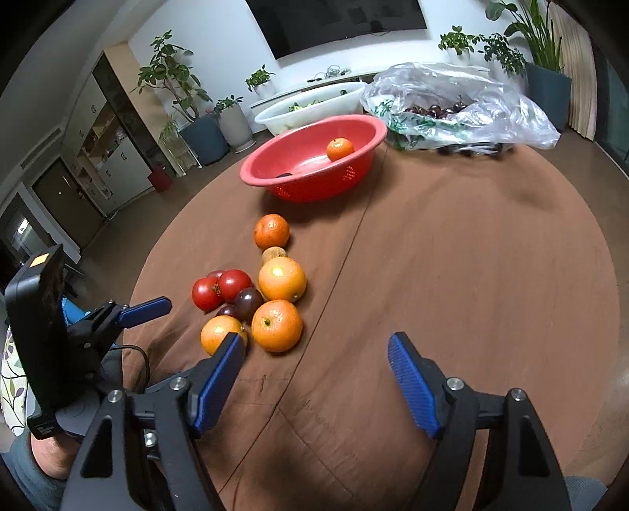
From the viewpoint of the camera, is the orange at pixel [276, 323] to the right or left of the plastic bag at pixel [429, 87]?
Left.

which direction in depth does the orange at pixel [276, 323] travel to get to the red bowl at pixel [298, 151]: farther from the camera or closer to it?
Farther.

I'm curious, is the orange at pixel [276, 323] narrower than 5 centimeters? Write 1 for yes and 0 for no.
1

To bring the red bowl at pixel [298, 151] to the plastic bag at pixel [429, 87], is the motion to the right or to the left in the image?
Right.

relative to the plastic bag at pixel [429, 87], is the orange at pixel [276, 323] down or up in the photo
Down.

Would getting the orange at pixel [276, 323] to the plastic bag at pixel [429, 87] involve moving it closer to the camera or farther from the camera?
Farther.

